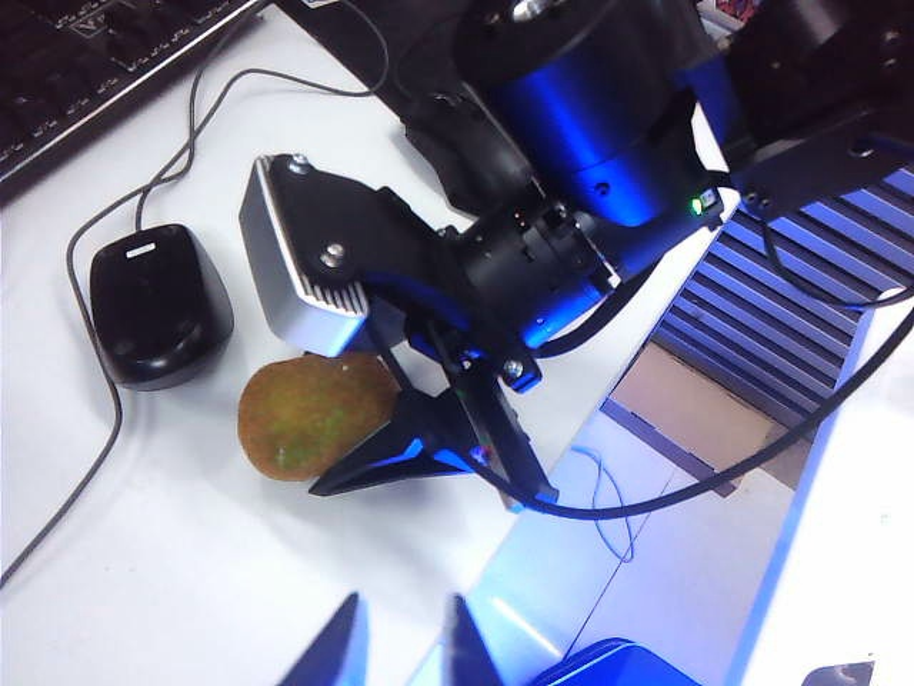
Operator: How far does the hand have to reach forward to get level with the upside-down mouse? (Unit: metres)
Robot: Approx. 0.203 m
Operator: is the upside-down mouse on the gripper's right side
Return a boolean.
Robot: False
